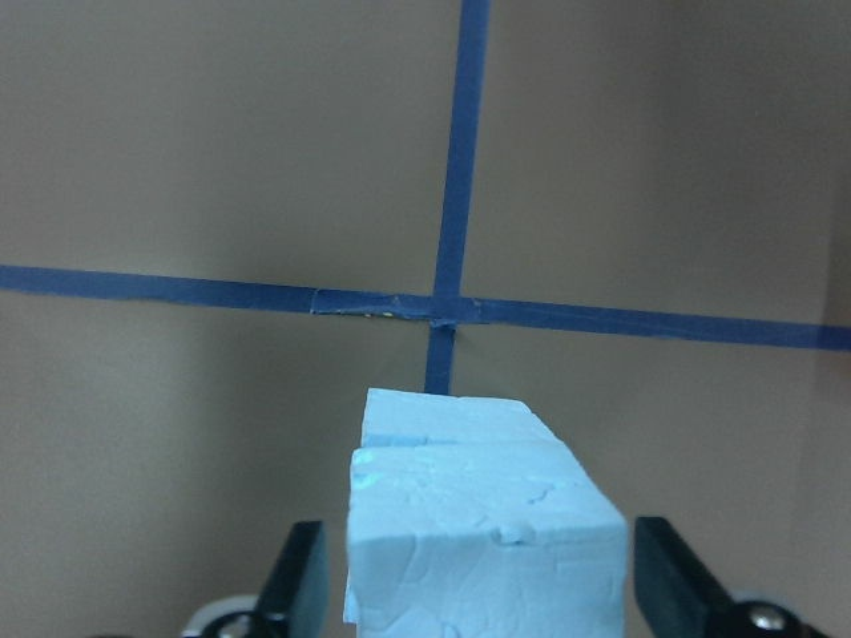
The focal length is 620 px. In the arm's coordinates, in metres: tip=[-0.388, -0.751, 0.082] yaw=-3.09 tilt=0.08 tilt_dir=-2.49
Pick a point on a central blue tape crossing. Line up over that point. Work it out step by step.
Central blue tape crossing: at (454, 262)
Going straight down, the gripper lands at: (476, 542)
Offset right in the image ≈ 0.004 m
Offset up in the image ≈ 0.075 m
Image right, in the arm's axes = (cos(yaw), sin(yaw)) = (cos(-3.09), sin(-3.09)) = (-0.999, -0.052)
Image up, in the arm's axes = (-sin(yaw), cos(yaw)) = (0.052, -0.999)
Move = offset right × image right + offset up × image up = 0.004 × (-0.999, -0.052) + 0.075 × (0.052, -0.999) = (0.000, -0.075) m
Goal = tip + move = (-0.388, -0.751) + (0.000, -0.075) = (-0.388, -0.826) m
Distance to move = √(0.000² + (-0.075)²) = 0.075 m
Lined up to begin with (within 0.02 m)? 0.075 ≥ 0.02, so no
